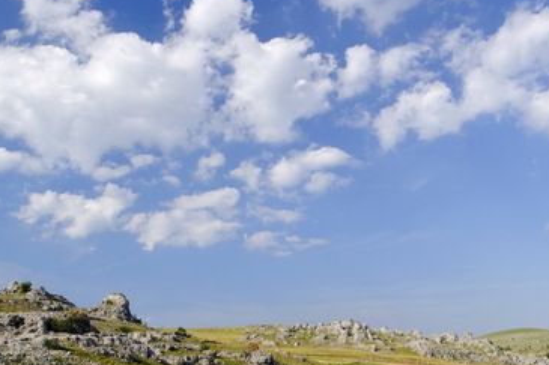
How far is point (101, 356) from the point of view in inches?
2769

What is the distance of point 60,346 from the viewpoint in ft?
232

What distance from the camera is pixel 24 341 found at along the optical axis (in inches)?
2803

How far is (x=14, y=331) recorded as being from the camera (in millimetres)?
83101

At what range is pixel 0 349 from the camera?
64244 mm

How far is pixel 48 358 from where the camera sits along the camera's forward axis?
61.5 meters

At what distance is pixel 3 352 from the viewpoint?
62.1m

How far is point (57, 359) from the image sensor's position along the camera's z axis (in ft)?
202

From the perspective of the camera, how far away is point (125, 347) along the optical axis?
82.5 m
